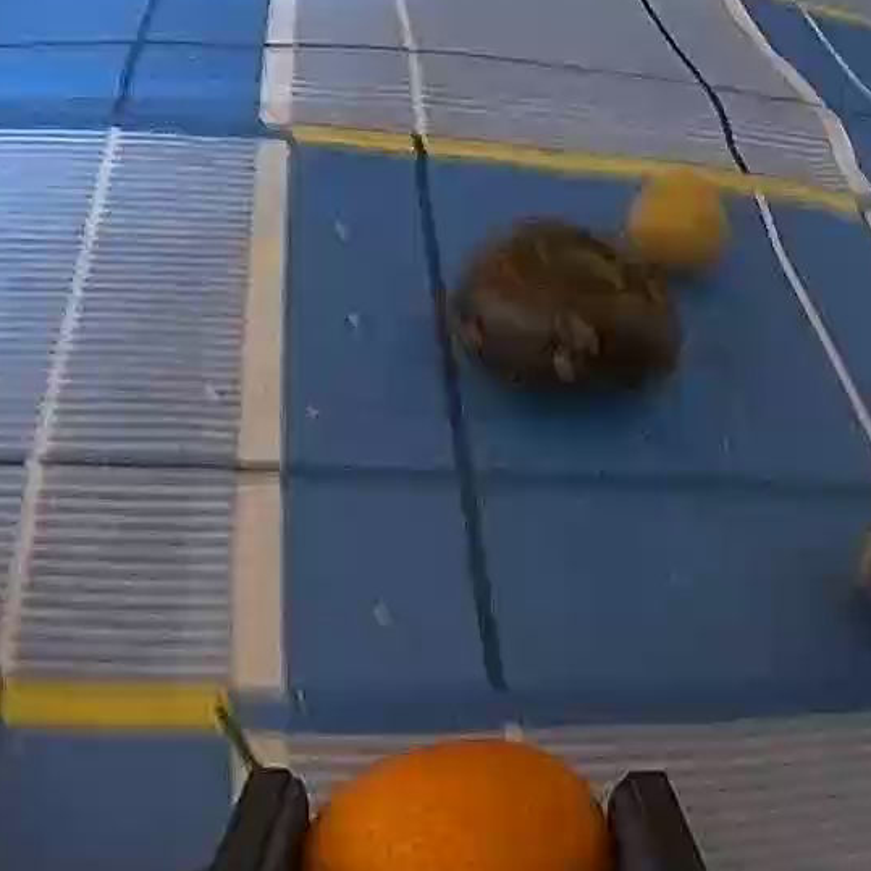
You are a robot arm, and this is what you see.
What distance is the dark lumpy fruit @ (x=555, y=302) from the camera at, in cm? The camera is 18.3 centimetres from the dark lumpy fruit @ (x=555, y=302).
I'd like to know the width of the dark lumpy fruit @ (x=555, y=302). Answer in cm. Something like 4.4 centimetres.
